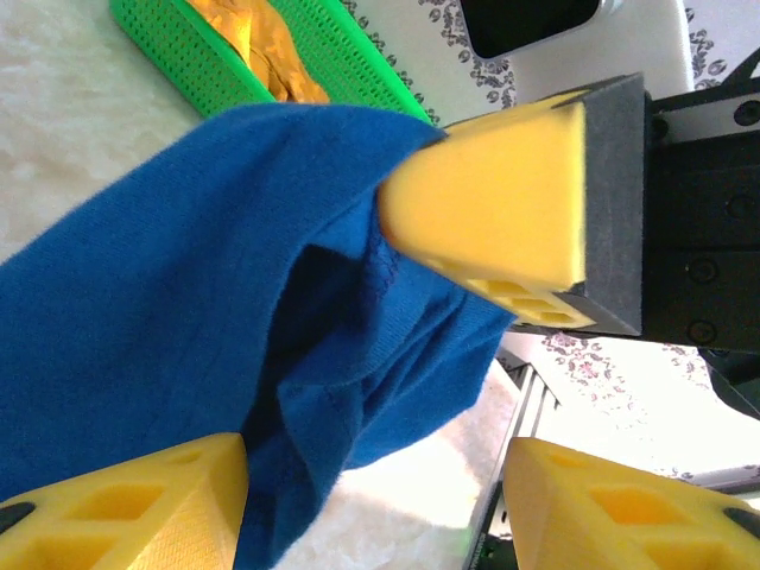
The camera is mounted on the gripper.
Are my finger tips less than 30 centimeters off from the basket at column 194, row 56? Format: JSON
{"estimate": false}

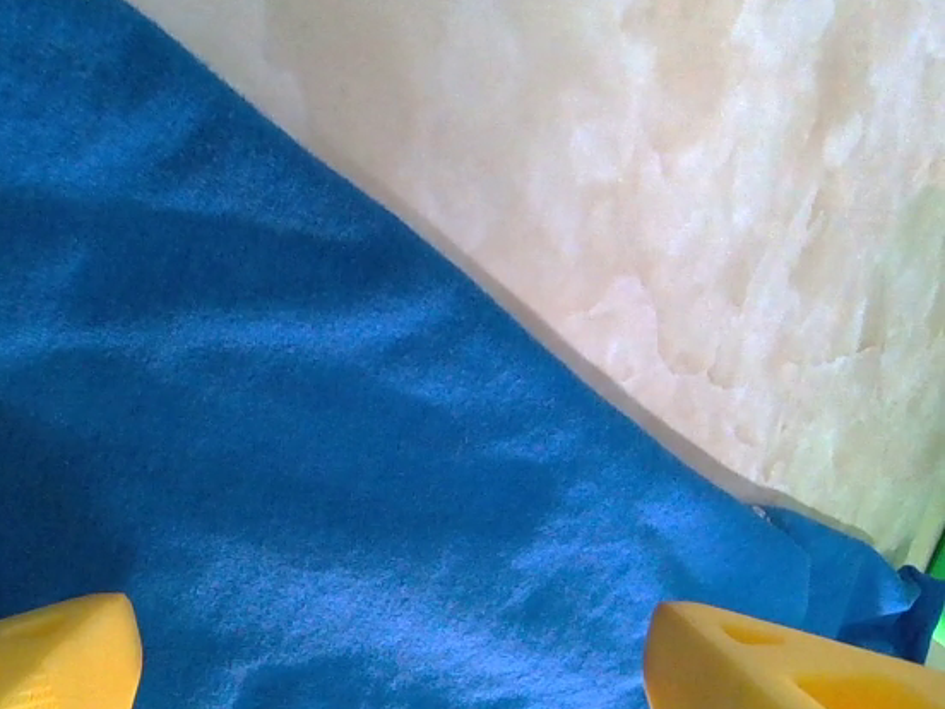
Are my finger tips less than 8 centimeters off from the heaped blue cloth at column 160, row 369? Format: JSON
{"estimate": true}

